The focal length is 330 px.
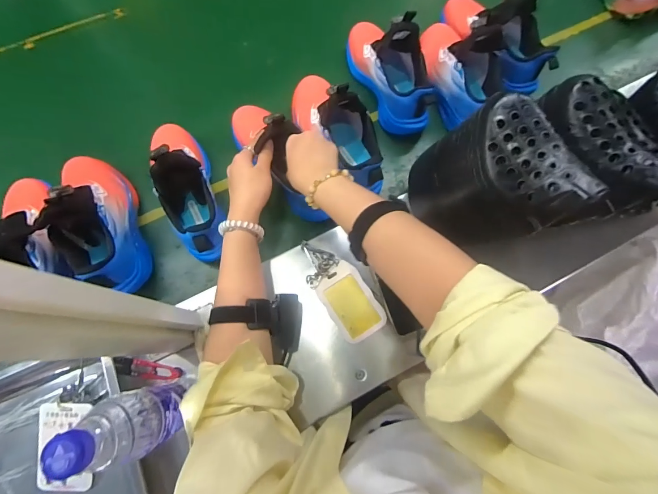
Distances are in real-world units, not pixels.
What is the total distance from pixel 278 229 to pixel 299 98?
23.2 cm

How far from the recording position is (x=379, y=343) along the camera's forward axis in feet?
1.598

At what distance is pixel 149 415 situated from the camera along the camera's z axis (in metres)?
0.324

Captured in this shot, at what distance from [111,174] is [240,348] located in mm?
402

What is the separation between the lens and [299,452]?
35.0 cm

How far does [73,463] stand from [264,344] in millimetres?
194

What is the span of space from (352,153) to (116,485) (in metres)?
0.577

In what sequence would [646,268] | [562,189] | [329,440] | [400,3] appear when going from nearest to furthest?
[562,189] → [329,440] → [646,268] → [400,3]

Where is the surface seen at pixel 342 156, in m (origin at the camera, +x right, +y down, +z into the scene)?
(0.023, -0.152, 0.561)

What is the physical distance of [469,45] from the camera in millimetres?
533

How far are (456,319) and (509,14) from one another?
1.841 feet

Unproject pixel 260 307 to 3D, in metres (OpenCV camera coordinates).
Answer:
(-0.082, 0.072, 0.399)

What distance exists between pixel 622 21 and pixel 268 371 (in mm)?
1031

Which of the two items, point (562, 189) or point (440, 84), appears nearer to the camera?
point (562, 189)

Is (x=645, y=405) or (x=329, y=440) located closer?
(x=645, y=405)

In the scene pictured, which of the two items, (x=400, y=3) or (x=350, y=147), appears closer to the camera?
(x=350, y=147)

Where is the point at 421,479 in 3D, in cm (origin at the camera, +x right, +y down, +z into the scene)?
(7.3, 18.3, 26.2)

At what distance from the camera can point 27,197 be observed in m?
0.500

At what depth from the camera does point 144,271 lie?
51.2 cm

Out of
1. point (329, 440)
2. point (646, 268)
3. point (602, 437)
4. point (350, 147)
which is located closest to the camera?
point (602, 437)

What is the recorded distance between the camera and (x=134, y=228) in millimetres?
530

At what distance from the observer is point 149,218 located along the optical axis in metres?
0.560

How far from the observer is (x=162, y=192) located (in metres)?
0.464
